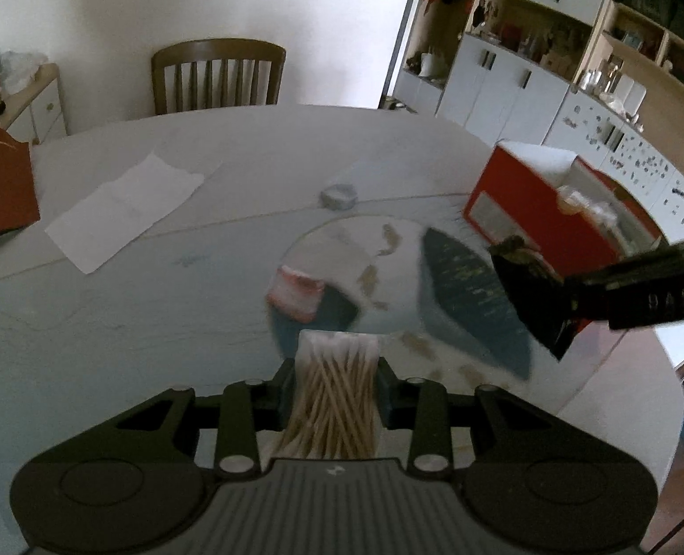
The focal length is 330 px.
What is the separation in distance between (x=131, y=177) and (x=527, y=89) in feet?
7.66

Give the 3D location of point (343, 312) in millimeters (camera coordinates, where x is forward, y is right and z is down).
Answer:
(261, 1, 28)

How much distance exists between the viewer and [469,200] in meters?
0.38

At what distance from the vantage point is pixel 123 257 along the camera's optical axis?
0.25m

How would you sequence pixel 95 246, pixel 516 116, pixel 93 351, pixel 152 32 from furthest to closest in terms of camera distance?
pixel 516 116 > pixel 152 32 > pixel 95 246 > pixel 93 351

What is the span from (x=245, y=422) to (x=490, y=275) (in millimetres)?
319

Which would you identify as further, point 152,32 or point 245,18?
point 245,18

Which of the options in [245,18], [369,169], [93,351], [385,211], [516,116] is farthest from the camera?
[516,116]

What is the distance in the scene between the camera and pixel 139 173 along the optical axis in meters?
0.33

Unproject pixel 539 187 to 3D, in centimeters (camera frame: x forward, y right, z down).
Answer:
(29.2, 20.6, -9.5)

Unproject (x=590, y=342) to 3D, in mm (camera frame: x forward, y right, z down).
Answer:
(300, 290, 73)

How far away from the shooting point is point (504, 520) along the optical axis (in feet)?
0.13

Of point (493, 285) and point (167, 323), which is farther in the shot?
point (493, 285)

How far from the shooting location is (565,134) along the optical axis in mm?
1579

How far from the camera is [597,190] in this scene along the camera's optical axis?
42.6 cm

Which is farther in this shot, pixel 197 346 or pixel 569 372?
pixel 569 372

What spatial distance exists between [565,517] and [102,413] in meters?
0.24

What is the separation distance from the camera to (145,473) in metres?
0.05

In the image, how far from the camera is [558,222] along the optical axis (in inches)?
11.12

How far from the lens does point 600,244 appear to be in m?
0.24

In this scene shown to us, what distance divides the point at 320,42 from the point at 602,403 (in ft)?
4.35

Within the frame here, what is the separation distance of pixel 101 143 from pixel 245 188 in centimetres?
26.9

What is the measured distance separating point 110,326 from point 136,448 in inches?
7.76
